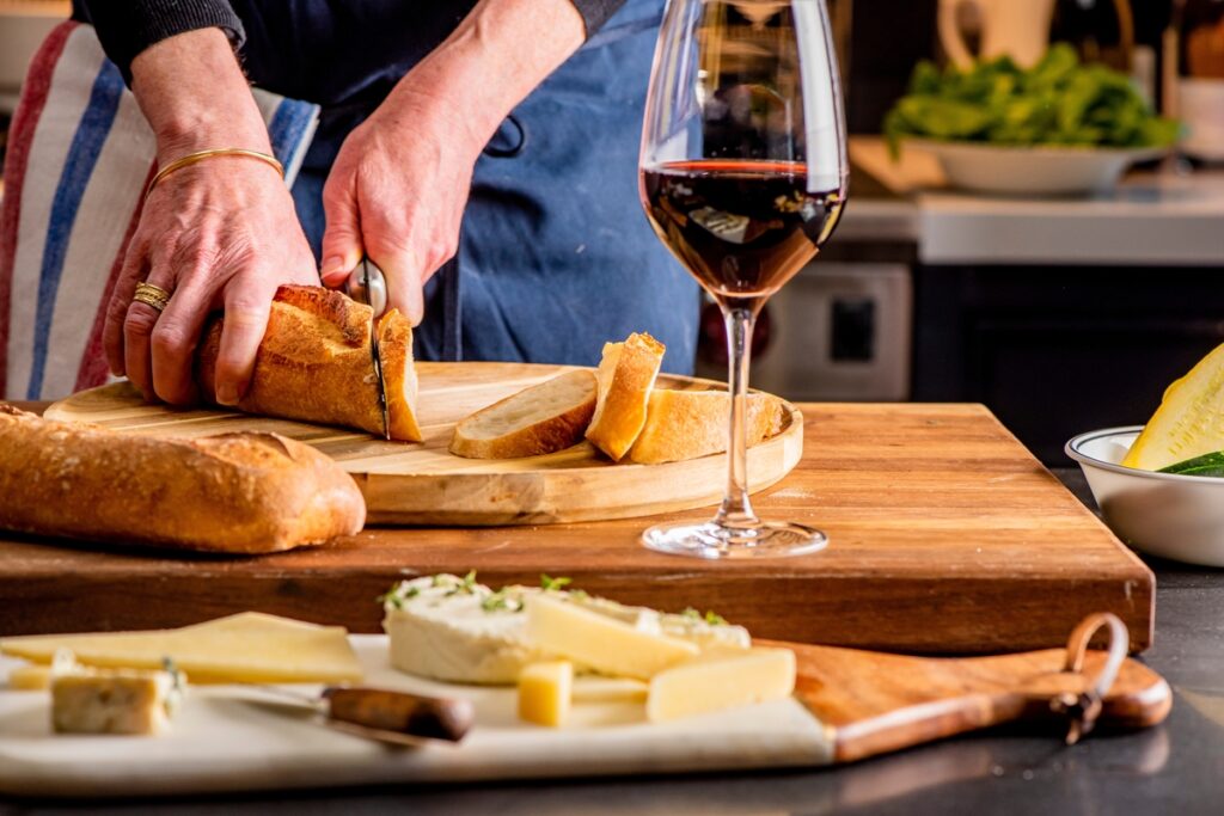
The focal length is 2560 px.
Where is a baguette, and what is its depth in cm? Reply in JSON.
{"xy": [324, 364], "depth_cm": 126.4}
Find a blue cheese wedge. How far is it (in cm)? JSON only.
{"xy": [497, 629], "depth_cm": 93.6}
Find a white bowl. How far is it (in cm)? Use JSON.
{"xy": [1032, 166], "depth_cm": 227.7}
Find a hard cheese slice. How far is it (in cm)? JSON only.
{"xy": [601, 640], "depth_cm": 91.9}
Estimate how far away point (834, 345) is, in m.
2.257
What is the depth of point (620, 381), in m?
1.170
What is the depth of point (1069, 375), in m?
2.236
